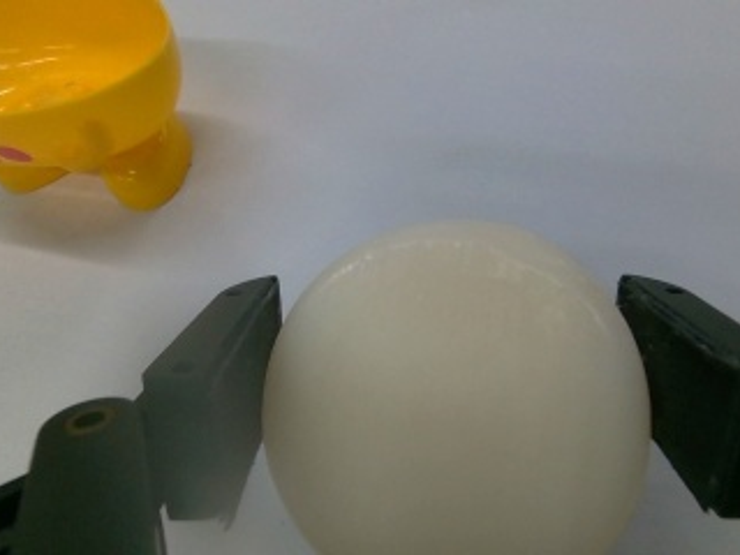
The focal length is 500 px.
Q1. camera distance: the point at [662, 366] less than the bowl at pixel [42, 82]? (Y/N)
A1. Y

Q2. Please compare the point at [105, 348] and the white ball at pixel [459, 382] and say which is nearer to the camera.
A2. The white ball at pixel [459, 382]

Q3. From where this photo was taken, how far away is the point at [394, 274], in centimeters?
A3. 7.7 centimeters

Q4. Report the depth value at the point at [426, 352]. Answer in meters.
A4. 0.072 meters

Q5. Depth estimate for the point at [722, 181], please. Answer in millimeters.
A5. 158 millimeters

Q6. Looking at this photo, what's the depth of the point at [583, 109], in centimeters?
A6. 18.4 centimeters

